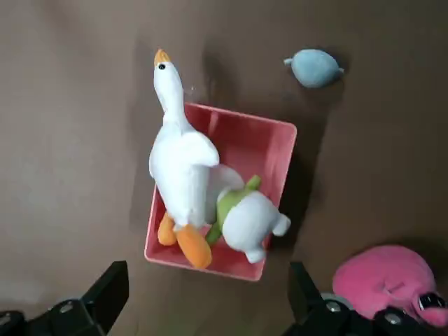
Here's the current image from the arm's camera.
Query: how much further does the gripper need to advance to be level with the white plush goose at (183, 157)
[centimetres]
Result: Approximately 28.2 centimetres
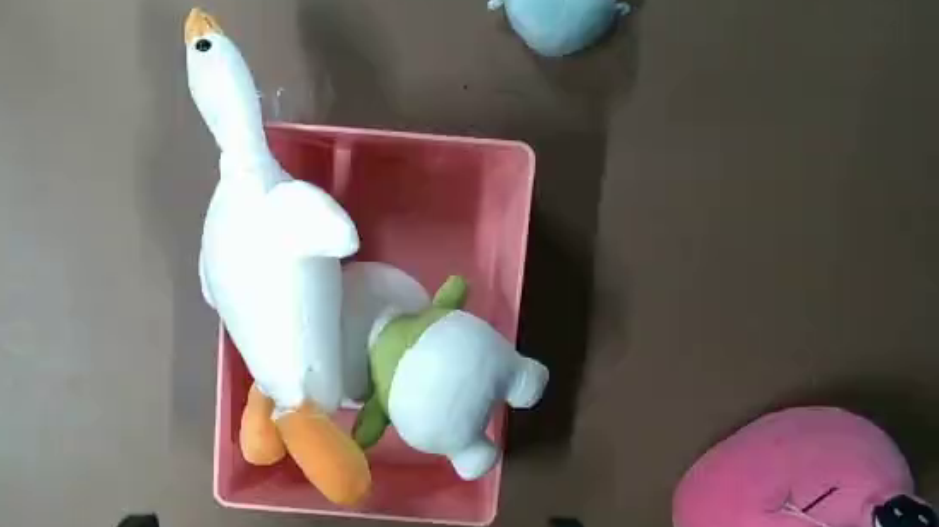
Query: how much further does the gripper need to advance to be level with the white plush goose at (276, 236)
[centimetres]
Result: Approximately 30.3 centimetres
